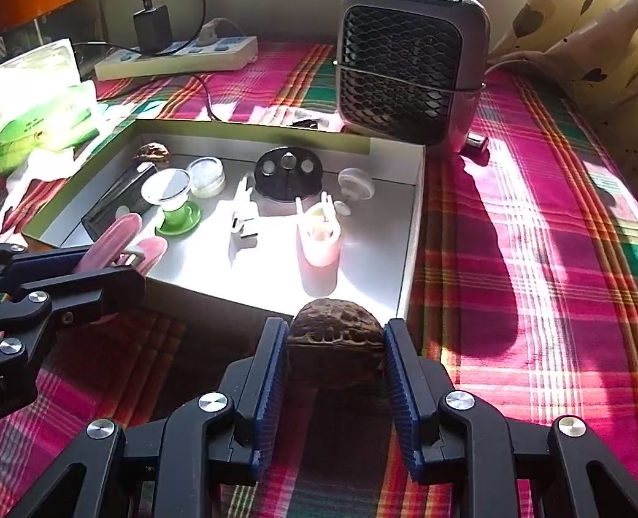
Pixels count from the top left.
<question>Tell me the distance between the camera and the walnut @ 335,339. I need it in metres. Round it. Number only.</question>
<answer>0.11</answer>
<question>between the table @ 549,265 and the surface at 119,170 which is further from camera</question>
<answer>surface at 119,170</answer>
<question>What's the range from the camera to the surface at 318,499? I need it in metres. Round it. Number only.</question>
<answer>0.14</answer>
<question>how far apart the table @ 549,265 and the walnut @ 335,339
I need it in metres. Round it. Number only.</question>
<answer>0.18</answer>
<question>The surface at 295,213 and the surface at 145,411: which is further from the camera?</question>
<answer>surface at 295,213</answer>
